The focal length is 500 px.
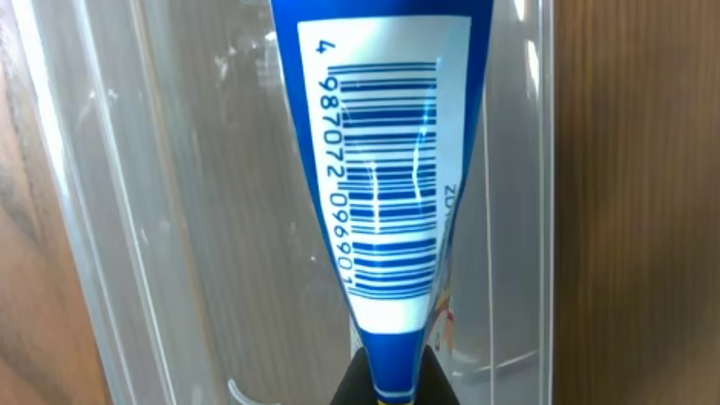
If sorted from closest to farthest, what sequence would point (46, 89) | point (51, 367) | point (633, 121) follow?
point (46, 89) → point (51, 367) → point (633, 121)

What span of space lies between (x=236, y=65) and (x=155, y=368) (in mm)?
146

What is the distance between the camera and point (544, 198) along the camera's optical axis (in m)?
0.266

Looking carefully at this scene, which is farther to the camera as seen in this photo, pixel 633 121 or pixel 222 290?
pixel 633 121

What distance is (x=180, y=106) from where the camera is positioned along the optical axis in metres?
0.215

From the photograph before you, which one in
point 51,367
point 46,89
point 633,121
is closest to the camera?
point 46,89

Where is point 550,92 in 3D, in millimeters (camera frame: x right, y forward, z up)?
(99, 251, 57)

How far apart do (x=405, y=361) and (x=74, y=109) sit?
0.630 ft

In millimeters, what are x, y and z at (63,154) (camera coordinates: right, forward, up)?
(-120, 210, 20)

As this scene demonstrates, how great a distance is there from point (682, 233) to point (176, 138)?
29.3 centimetres

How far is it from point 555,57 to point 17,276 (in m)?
0.268

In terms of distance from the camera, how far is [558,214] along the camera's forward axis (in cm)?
27.0

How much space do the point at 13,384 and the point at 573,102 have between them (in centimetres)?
29.9

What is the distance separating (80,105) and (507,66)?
0.628ft

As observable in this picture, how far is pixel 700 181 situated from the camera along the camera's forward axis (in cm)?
28.8

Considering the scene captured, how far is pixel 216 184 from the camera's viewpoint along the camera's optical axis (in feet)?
0.742

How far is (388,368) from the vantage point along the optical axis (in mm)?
70

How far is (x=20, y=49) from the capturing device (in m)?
0.198

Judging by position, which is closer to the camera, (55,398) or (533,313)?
(55,398)

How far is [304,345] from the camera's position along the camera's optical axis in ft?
0.836

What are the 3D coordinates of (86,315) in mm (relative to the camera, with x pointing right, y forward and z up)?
(-121, 228, -50)

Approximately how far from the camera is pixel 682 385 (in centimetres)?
32.7
